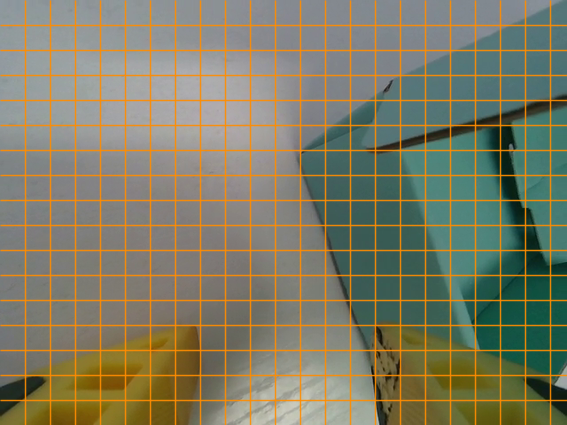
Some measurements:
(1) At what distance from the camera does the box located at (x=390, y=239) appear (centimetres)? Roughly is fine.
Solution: Estimated at 9 cm.
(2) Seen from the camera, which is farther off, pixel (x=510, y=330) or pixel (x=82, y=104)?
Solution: I think pixel (x=510, y=330).
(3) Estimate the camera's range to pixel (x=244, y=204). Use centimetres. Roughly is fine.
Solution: Looks like 11 cm.
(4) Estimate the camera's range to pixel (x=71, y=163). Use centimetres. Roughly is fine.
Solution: I'd estimate 8 cm.
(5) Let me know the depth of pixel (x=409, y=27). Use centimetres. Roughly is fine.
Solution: It's 16 cm away.
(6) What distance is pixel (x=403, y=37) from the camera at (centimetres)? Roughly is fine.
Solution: The depth is 15 cm.
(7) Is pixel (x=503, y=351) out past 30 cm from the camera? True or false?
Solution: False.
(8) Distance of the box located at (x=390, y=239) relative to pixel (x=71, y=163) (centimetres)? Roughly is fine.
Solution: Roughly 8 cm.
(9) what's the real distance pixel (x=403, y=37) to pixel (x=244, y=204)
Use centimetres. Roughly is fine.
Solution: Around 11 cm.
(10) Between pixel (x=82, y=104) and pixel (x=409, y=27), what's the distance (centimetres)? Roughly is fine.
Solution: Roughly 14 cm in a straight line.
